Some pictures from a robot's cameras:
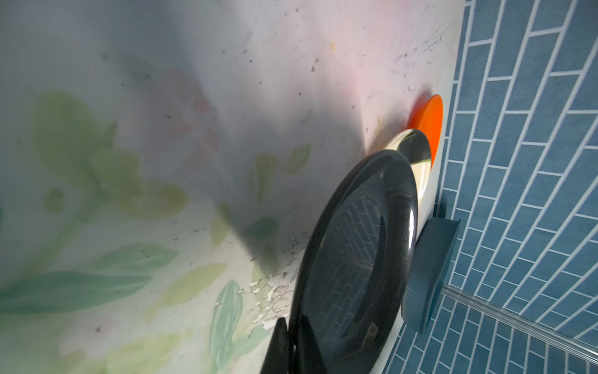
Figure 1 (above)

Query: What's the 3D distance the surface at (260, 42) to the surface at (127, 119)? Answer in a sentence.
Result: The Euclidean distance from the surface at (260, 42) to the surface at (127, 119) measures 7.3 cm.
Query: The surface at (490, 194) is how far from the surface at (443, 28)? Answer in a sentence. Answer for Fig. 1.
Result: The surface at (443, 28) and the surface at (490, 194) are 43.6 cm apart.
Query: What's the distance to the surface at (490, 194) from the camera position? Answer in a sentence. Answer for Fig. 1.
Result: In camera coordinates, the surface at (490, 194) has a depth of 54.4 cm.
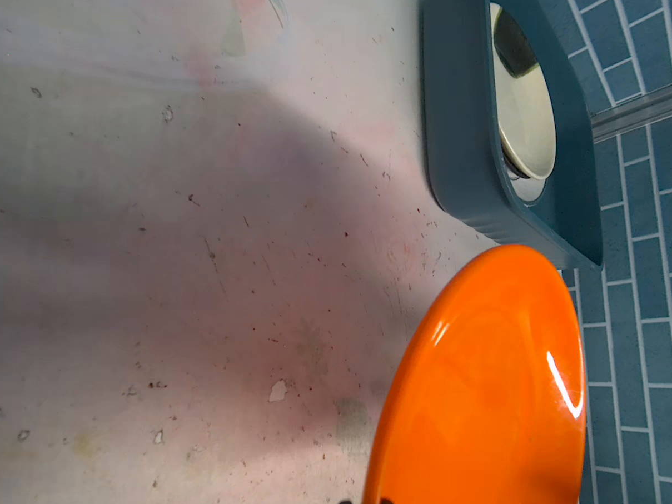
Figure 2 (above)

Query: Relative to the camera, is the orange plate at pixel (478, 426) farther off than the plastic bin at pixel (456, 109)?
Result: no
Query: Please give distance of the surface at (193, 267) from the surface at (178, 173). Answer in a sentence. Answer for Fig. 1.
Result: The surface at (193, 267) and the surface at (178, 173) are 4.8 cm apart.
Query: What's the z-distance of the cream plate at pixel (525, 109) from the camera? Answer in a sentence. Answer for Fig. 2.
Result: Seen from the camera, the cream plate at pixel (525, 109) lies at a depth of 38.8 cm.
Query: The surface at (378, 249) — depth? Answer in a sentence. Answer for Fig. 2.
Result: The surface at (378, 249) appears at a camera distance of 27.2 cm.
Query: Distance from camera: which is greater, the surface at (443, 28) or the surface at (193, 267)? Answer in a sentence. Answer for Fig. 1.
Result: Between the surface at (193, 267) and the surface at (443, 28), the one that lies farther from the camera is the surface at (443, 28).
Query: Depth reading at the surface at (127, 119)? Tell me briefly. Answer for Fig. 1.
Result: The surface at (127, 119) sits 7.8 cm from the camera.
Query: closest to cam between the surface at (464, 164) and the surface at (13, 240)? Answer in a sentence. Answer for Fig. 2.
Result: Measured from the camera, the closer of the surface at (464, 164) and the surface at (13, 240) is the surface at (13, 240).
